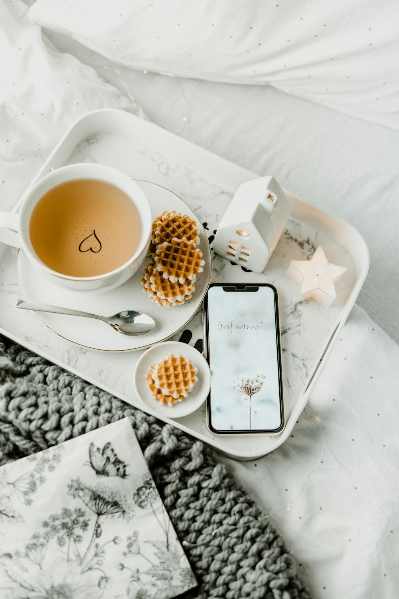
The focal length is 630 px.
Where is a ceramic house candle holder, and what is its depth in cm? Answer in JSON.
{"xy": [253, 223], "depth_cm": 56.9}
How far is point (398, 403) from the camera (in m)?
0.609
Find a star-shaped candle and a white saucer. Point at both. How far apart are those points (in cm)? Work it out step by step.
Star-shaped candle: at (316, 277), depth ~ 61.4 cm
White saucer: at (117, 296), depth ~ 60.5 cm
Offset in the image plane ~ 19.4 cm
Depth offset = 61.4 - 60.5 = 0.9 cm
Total distance = sqrt(offset in the image plane**2 + depth offset**2) = sqrt(19.4**2 + 0.9**2) = 19.4 cm
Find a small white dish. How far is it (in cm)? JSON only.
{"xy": [192, 395], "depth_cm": 58.1}
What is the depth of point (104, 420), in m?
0.557
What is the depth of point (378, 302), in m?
0.727
